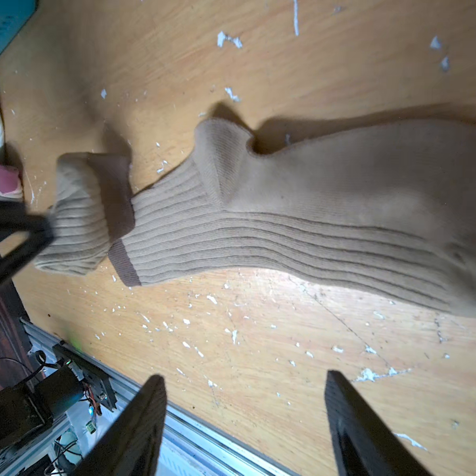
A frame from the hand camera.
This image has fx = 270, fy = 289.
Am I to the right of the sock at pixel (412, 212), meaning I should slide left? no
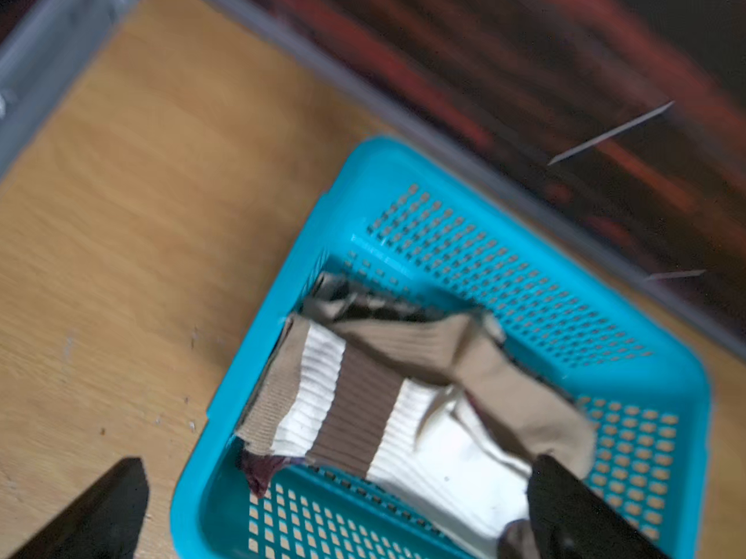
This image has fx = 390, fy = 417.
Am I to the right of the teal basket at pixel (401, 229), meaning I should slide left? no
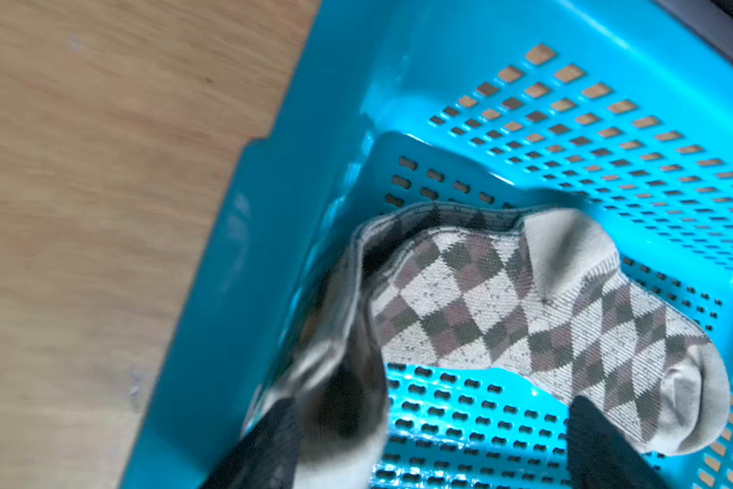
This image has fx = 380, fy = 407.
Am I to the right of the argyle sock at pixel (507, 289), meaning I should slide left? no
